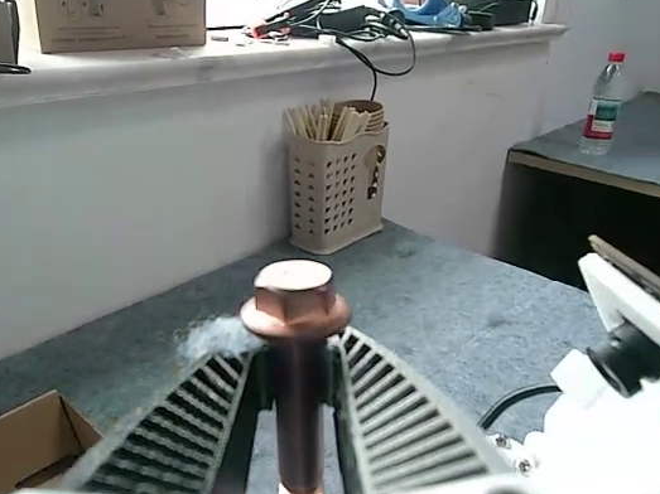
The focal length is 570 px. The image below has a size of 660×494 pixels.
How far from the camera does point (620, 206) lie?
1566 millimetres

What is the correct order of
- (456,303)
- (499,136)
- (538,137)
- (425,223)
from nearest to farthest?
(456,303)
(425,223)
(499,136)
(538,137)

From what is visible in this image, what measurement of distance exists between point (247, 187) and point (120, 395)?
1.024 feet

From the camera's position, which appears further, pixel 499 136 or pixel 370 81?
pixel 499 136

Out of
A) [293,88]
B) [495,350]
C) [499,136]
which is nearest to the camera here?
[495,350]

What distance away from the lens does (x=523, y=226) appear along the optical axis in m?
1.478

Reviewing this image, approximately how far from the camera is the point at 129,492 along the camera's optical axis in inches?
3.19

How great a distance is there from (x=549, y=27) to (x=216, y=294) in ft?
3.017

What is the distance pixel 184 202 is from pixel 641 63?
169.6 centimetres

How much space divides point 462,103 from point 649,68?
1.186 meters

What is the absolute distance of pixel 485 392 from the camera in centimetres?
52.8

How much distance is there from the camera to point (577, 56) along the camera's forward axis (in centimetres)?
139.3

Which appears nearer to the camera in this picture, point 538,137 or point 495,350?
point 495,350

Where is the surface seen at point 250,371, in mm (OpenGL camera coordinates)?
(-16, -25, -113)

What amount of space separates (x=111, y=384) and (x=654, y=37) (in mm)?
1928

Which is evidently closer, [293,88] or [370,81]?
[293,88]

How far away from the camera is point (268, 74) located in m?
0.669

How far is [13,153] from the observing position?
1.609 feet

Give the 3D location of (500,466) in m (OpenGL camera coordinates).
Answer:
(0.025, -0.032, -0.085)

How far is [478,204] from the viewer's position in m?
1.231

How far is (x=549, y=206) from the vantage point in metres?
1.544

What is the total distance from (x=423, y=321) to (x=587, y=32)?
3.617 ft

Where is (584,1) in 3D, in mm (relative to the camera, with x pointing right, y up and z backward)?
(583, 562, -1327)
